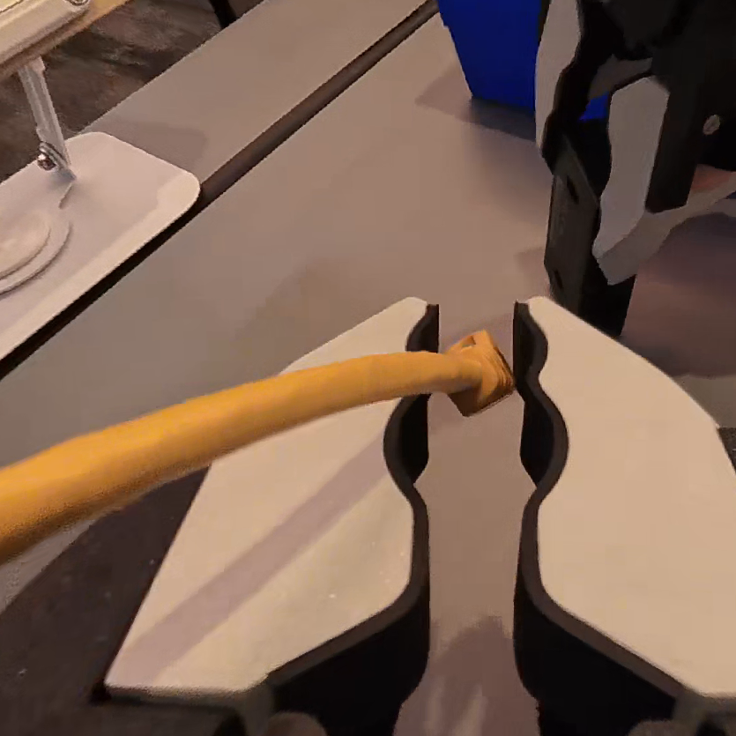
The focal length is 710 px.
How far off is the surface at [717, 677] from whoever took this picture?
6.1 cm
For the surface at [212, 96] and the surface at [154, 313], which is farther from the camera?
the surface at [212, 96]
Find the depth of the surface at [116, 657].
7.1 cm
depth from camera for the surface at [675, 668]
6.2 cm
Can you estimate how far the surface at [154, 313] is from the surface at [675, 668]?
39.9 cm
